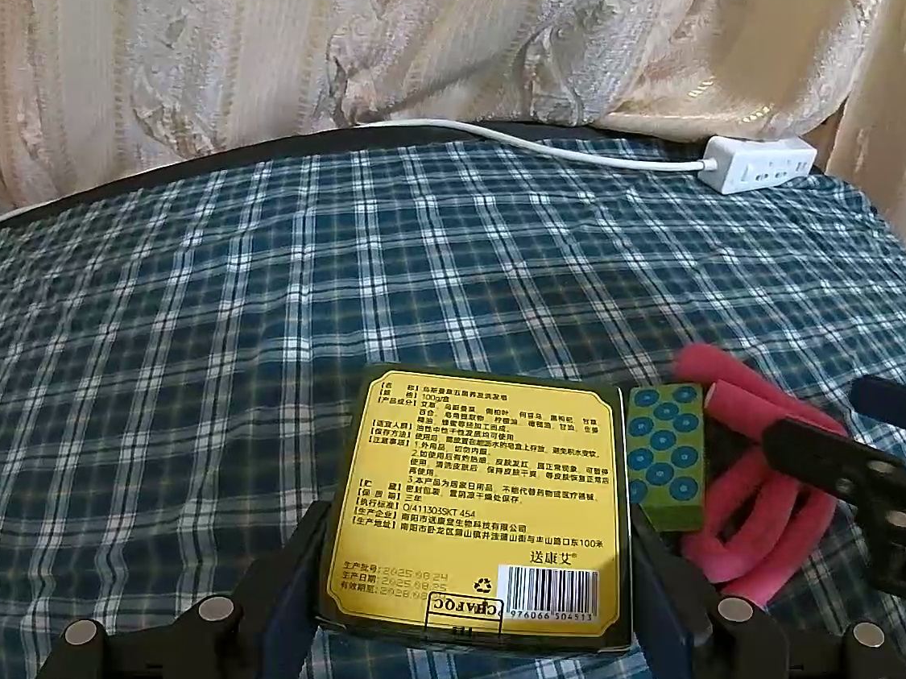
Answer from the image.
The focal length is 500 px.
To bring the yellow printed back label to the green block located at 666,416, should the robot move it toward the left or the right side of the image?
Right.
Does the yellow printed back label span less than 15 centimeters in width? (yes/no)
Yes.
In the wrist camera image, does the white power strip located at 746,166 need to be moved right or left to be at the yellow printed back label?
Left.
To be placed on the yellow printed back label, does the white power strip have to go down or up in the frame?
Down.
Is the yellow printed back label closer to the camera than the white power strip? Answer closer if so, farther if not.
Closer.
hey, quick one: if someone slid the white power strip over to the green block located at 666,416, would it be getting closer to the camera or farther from it?
Closer.
The yellow printed back label won't move. To reach it, does the green block located at 666,416 go up or down in the image?
Down.
